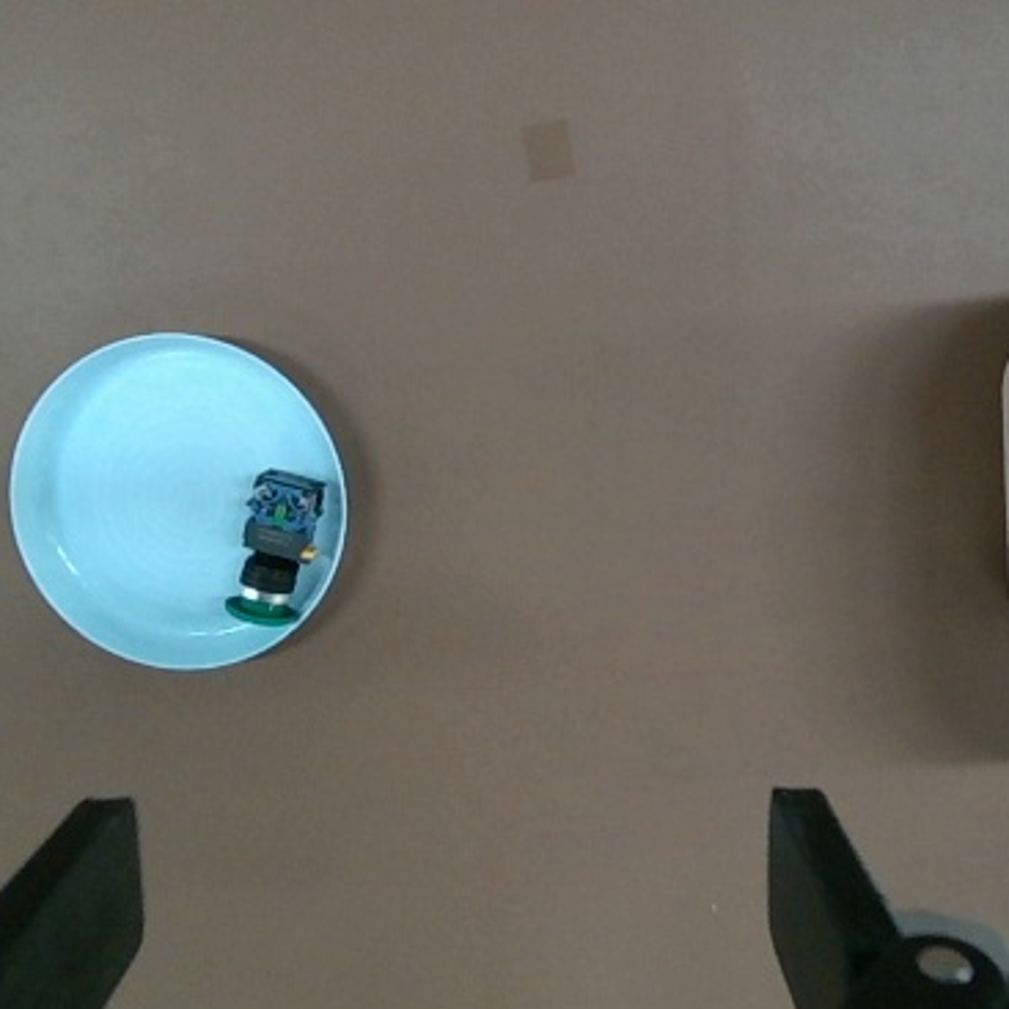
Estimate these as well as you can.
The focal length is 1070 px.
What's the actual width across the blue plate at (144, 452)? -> About 18.2 cm across.
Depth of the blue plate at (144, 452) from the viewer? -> Its depth is about 58.5 cm.
